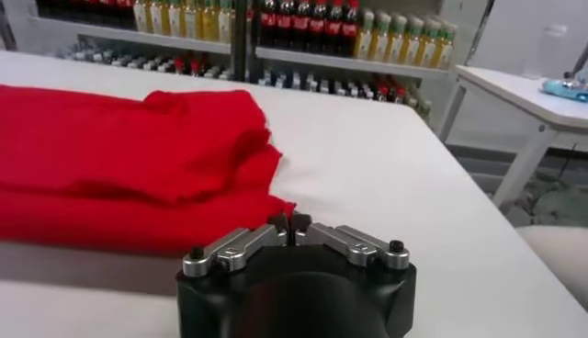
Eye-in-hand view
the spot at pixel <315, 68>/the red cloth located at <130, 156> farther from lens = the spot at pixel <315, 68>
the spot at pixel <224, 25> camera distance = 132 centimetres
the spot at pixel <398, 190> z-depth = 37 centimetres
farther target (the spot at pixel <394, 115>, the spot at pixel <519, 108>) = the spot at pixel <519, 108>
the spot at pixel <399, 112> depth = 62 centimetres
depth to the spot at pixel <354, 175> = 39 centimetres
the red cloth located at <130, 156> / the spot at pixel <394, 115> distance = 47 centimetres
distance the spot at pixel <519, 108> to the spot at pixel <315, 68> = 100 centimetres
